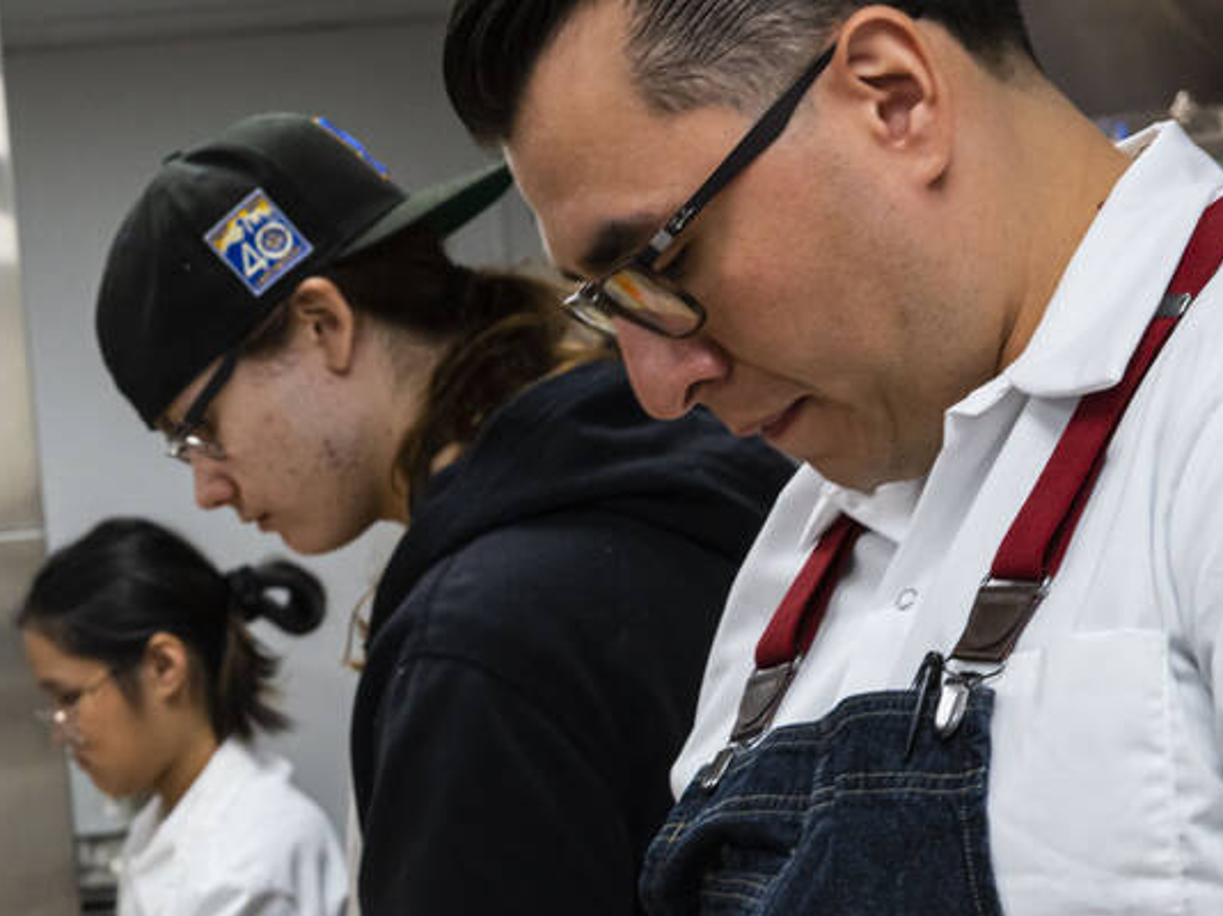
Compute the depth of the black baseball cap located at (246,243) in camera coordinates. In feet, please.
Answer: 8.4 feet
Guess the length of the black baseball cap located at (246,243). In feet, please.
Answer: 0.9 feet
